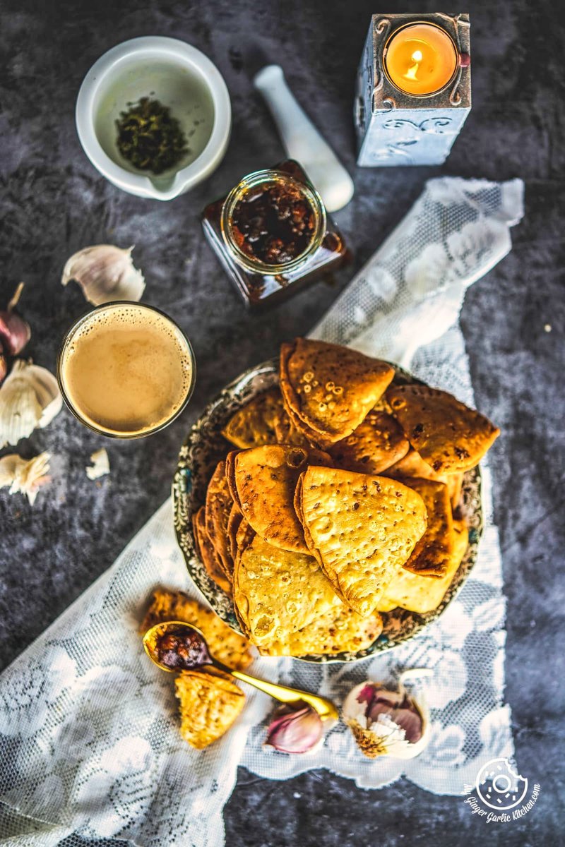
[request] please estimate depth for the crispy golden cracker at (358, 530)
Give it in centimetres.
[reply] 54
[request] Estimate how far pixel (335, 322) lies from the glass jar at (272, 233) in the physical scene. Give it in centimetres.
[reply] 8
[request] Tell me the distance from the camera to the decorative metal plate. Give it in centimetres.
[reply] 59
